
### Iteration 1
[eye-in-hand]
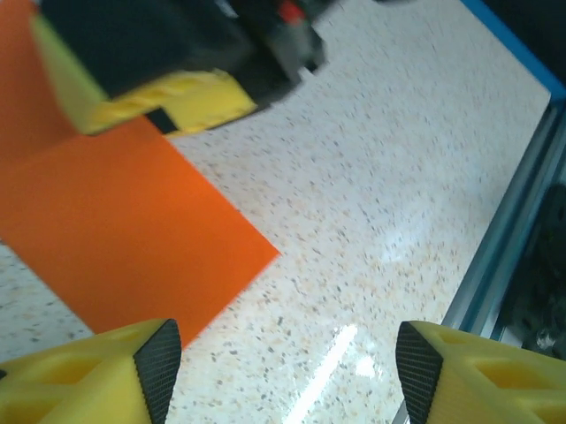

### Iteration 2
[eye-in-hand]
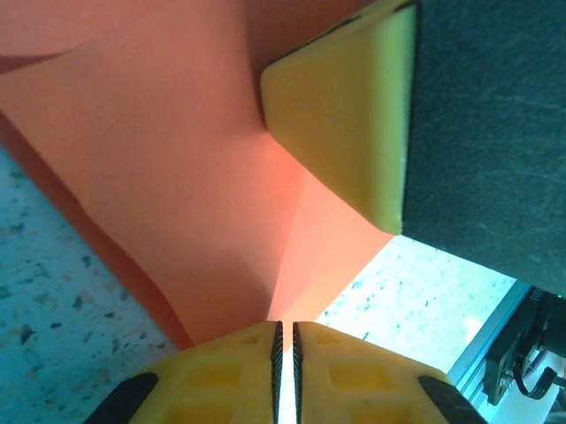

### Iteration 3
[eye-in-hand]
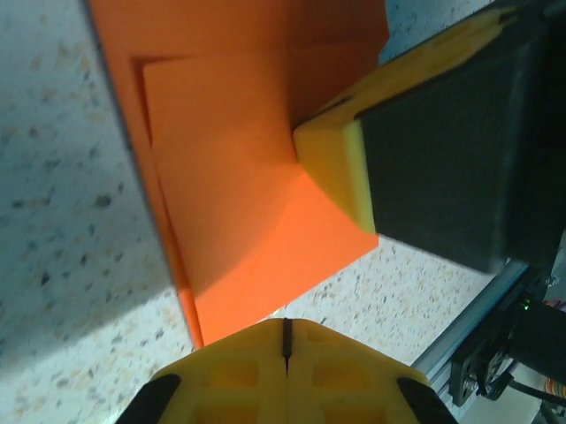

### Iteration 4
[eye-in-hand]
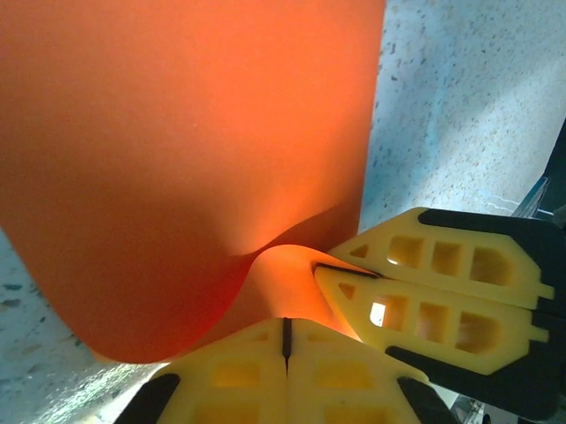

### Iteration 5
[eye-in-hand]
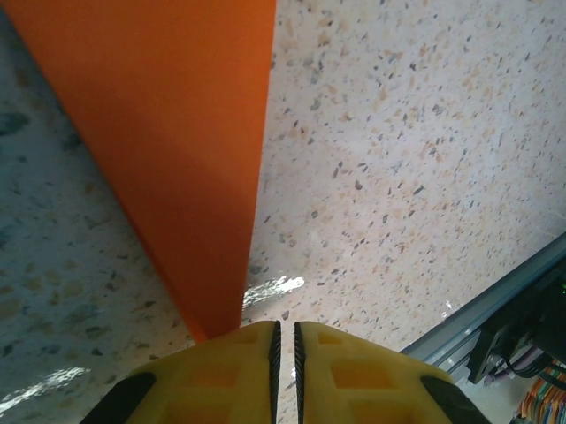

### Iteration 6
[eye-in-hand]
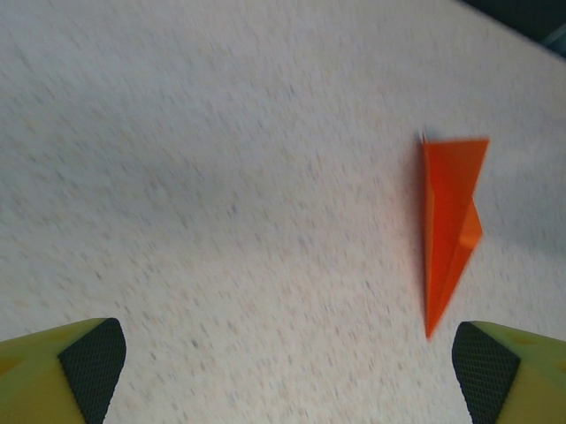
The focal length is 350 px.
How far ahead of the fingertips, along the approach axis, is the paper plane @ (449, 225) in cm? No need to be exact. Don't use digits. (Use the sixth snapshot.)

twenty-three centimetres

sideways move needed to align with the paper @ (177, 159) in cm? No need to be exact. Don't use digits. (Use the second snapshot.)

two centimetres left

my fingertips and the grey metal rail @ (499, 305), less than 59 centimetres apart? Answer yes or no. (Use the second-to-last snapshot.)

yes

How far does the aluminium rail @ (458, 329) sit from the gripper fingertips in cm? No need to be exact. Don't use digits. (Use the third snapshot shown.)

twenty-five centimetres

